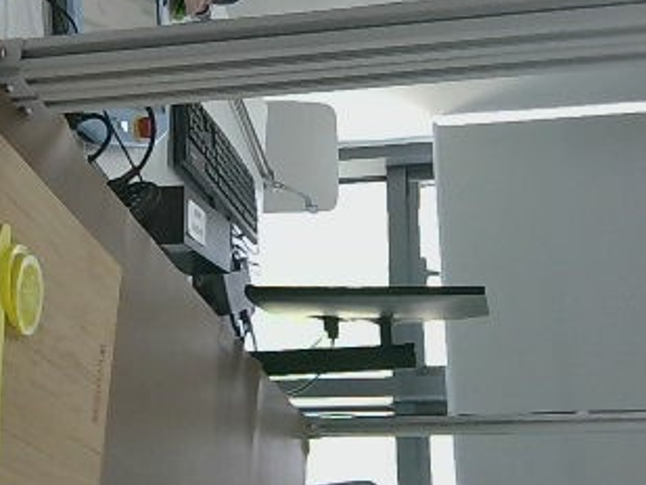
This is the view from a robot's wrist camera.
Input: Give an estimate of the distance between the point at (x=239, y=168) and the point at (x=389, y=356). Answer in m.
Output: ~0.468 m.
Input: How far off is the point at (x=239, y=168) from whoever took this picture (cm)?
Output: ~174.9 cm.
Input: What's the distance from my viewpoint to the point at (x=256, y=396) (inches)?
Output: ~56.9 in.
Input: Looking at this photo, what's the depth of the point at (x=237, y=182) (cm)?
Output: ~171.3 cm.
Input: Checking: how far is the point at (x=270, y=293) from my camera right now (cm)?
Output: ~134.8 cm.
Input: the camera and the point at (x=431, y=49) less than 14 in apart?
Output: Nope.
